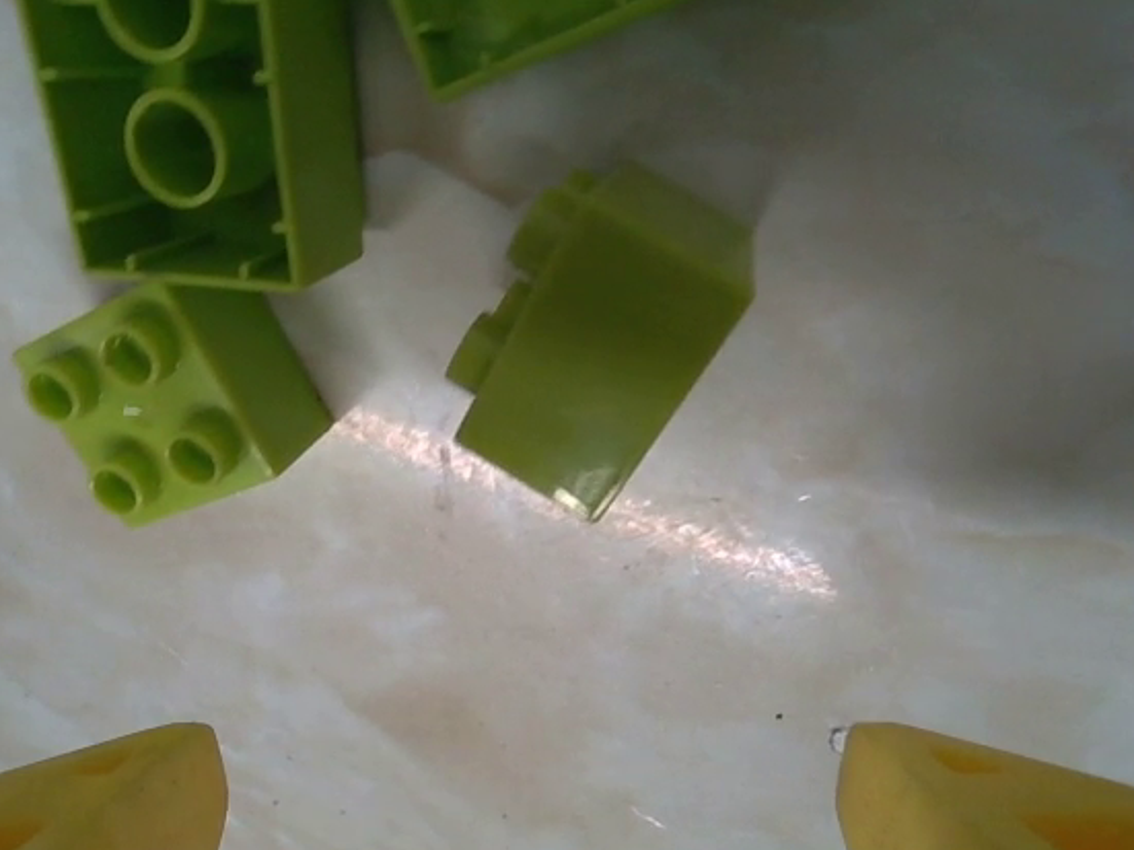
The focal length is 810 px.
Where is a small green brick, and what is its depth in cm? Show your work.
Pixel: (182, 396)
Endpoints: (76, 450), (287, 339)
Size in the image = √((287 − 76)² + (450 − 339)²) = 238 px
Actual size ≈ 3.6 cm
Distance from the camera = focal length × actual size ÷ size in the image = 810 × 3.6 ÷ 238 = 12.3 cm
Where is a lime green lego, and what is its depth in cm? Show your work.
Pixel: (194, 73)
Endpoints: (50, 122), (355, 122)
Size in the image = 355 − 50 = 305 px
Actual size ≈ 3.5 cm
Distance from the camera = focal length × actual size ÷ size in the image = 810 × 3.5 ÷ 305 = 9.3 cm
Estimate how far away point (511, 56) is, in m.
0.088
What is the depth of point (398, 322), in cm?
12.2
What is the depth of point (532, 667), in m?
0.146
